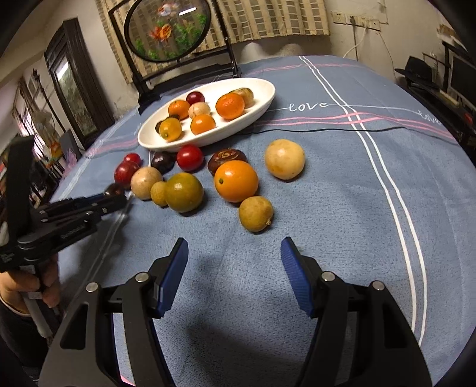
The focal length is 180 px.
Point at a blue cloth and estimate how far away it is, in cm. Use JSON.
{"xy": [327, 238], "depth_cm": 12.2}
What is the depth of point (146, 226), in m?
0.18
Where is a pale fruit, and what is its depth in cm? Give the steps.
Position in the image: (284, 160)
Edges: (264, 153), (304, 166)
Size in pixels = √((304 − 264)² + (166 − 153)²) = 42 px
Real size ≈ 3.9 cm
Distance from the camera = focal length × real size / size in pixels = 180 × 3.9 / 42 = 16.7 cm
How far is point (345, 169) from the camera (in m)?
0.16
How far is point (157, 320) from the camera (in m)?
0.11
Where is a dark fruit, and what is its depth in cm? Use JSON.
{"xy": [113, 188], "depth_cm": 19.4}
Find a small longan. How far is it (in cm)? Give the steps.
Position in the image: (256, 213)
Edges: (249, 197), (263, 230)
Size in pixels = √((263 − 249)² + (230 − 197)²) = 36 px
Real size ≈ 2.8 cm
Distance from the camera = focal length × real size / size in pixels = 180 × 2.8 / 36 = 14.0 cm
